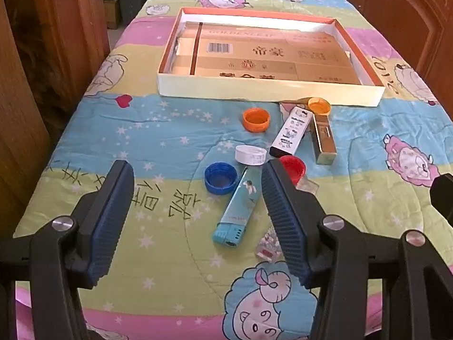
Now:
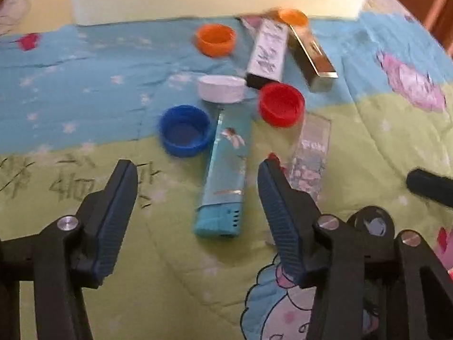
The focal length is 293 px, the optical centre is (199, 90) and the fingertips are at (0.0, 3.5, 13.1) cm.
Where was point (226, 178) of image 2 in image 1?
[239, 210]
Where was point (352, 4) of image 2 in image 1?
[374, 95]
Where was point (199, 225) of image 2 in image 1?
[215, 233]
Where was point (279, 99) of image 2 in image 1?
[289, 167]
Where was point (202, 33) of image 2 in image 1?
[247, 114]
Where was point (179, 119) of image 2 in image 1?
[218, 171]
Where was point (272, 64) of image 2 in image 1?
[291, 141]
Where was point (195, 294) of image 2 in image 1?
[203, 274]
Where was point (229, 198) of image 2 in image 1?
[237, 222]
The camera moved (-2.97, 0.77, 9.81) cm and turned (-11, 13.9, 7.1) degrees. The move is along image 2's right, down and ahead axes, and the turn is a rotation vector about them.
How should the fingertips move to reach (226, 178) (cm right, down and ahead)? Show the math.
Match in image 1: (239, 210)
Lens distortion: too large to triangulate
Depth ≈ 14.6 cm
Right of the camera = (x - centre x) · depth / focal length = (226 - 199) · 14.6 / 293 = 1.3 cm
Down from the camera = (y - centre y) · depth / focal length = (178 - 90) · 14.6 / 293 = 4.4 cm
From the fingertips = (right, down, depth) - fingertips = (1.3, 4.4, 14.6) - (0.0, 3.5, 13.1) = (1.3, 0.9, 1.5) cm
Between the fingers? maybe
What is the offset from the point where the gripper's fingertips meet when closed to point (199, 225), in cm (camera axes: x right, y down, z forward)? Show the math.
Match in image 1: (215, 233)
Lens distortion: too large to triangulate
Depth ≈ 12.8 cm
Right of the camera ≈ 0.0 cm
Down from the camera ≈ 6.4 cm
From the fingertips = (right, down, depth) - fingertips = (0.0, 6.4, 12.8) - (0.0, 3.5, 13.1) = (0.0, 2.9, -0.3) cm
Between the fingers? no
